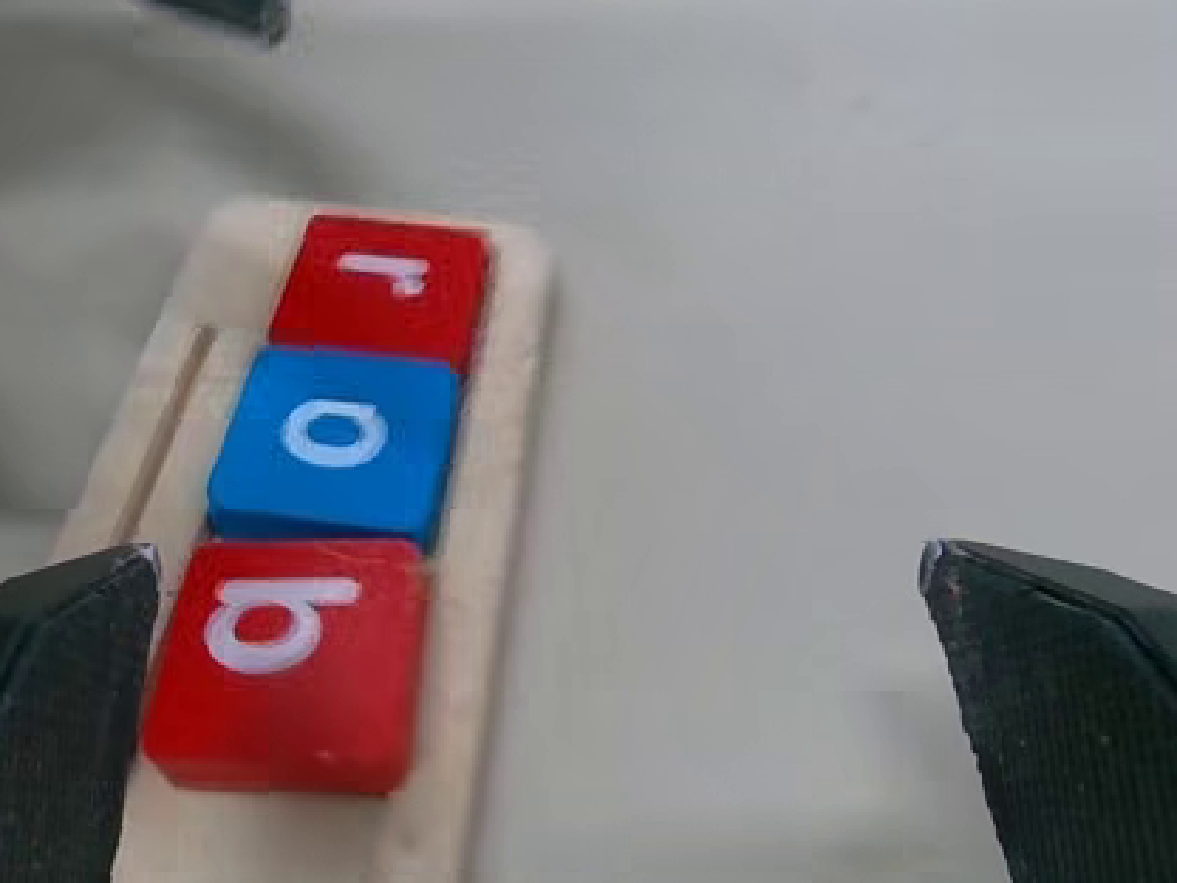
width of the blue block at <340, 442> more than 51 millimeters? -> no
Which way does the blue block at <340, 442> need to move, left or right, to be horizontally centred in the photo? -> right
